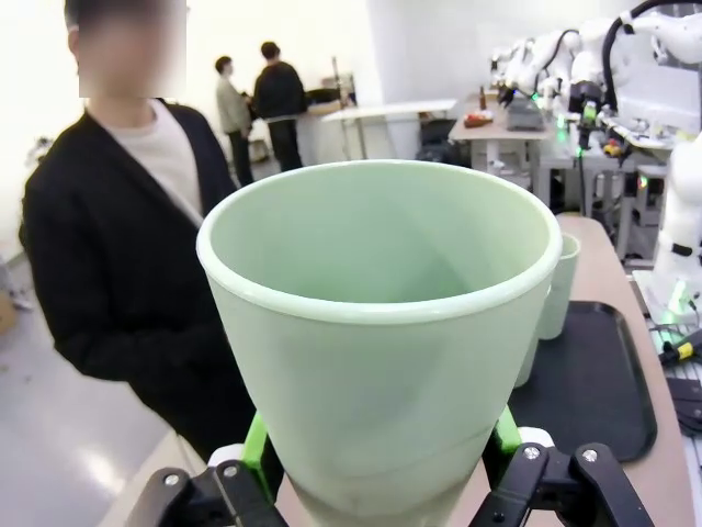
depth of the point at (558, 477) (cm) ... 8
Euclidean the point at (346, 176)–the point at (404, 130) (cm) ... 420
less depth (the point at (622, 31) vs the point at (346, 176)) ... point at (346, 176)
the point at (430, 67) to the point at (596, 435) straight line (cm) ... 507
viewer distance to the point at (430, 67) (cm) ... 459
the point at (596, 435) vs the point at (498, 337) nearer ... point at (498, 337)
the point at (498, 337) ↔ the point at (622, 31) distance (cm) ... 101
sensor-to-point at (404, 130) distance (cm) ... 402
